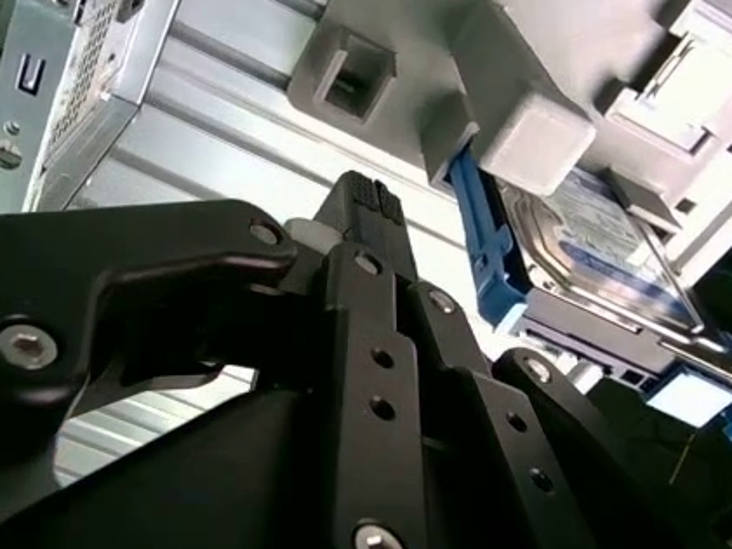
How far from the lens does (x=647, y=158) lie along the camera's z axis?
37.2 centimetres

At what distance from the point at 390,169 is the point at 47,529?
338 mm

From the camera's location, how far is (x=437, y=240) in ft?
1.347

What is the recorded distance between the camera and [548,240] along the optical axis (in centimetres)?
26.8

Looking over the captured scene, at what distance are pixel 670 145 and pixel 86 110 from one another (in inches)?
11.22

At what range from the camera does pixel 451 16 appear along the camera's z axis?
332mm

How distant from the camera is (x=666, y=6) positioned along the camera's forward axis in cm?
32.9

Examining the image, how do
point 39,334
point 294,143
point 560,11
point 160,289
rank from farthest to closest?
point 294,143 → point 560,11 → point 160,289 → point 39,334

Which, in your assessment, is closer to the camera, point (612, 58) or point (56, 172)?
point (56, 172)

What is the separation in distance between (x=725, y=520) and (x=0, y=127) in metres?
2.049

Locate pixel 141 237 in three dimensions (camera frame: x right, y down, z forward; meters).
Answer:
(-0.032, -0.005, 0.096)

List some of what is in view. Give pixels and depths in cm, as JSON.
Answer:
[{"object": "disk", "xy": [598, 259], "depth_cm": 28.0}]

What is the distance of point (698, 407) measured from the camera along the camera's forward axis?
26.4 cm

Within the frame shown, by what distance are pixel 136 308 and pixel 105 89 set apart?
10.24 inches

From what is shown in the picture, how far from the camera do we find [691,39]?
12.91 inches

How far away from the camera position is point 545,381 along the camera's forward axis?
0.122m

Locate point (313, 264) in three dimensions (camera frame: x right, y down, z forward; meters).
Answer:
(-0.010, -0.002, 0.127)

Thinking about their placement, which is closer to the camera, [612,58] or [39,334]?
[39,334]
